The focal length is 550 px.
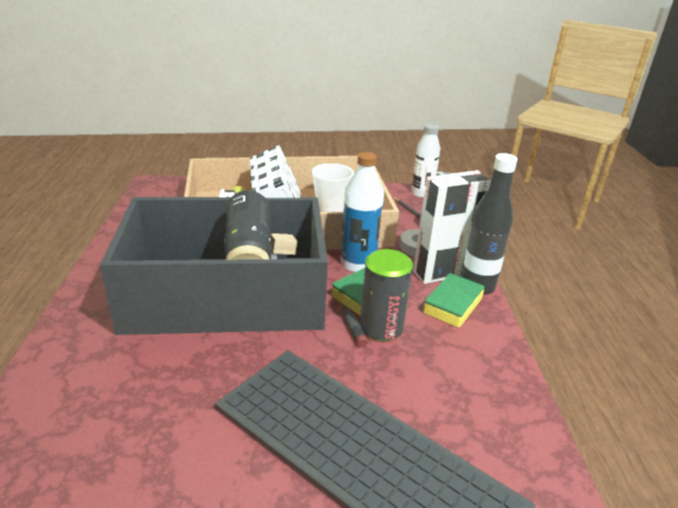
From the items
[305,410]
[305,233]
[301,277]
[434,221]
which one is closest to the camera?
[305,410]

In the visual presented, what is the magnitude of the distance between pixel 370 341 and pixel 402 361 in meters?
0.058

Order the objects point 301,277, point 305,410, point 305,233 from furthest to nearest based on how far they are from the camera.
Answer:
point 305,233 > point 301,277 > point 305,410

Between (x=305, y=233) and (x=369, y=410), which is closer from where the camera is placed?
(x=369, y=410)

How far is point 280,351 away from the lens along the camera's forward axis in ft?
2.549

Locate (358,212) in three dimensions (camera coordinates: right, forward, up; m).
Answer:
(0.032, 0.897, 0.068)

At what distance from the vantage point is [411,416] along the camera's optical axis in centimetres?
69.0

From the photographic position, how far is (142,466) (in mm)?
611

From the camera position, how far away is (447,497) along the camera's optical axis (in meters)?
0.577

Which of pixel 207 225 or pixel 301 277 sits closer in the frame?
pixel 301 277

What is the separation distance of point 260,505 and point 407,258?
1.207 feet

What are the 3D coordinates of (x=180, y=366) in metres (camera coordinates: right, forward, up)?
(-0.213, 0.743, -0.152)

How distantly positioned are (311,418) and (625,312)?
1.844 m

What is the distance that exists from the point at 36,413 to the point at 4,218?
7.121 ft

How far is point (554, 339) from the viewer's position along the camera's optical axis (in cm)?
196.1

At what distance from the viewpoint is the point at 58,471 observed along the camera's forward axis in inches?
23.61

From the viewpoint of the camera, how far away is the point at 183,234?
928mm

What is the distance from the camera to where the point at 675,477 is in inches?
58.79

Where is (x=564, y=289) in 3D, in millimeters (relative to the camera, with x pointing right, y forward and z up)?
(907, 2227, -143)

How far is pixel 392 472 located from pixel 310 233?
45.7cm

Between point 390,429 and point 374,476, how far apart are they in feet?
0.225

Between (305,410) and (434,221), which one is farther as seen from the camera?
(434,221)

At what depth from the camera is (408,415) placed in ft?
2.267
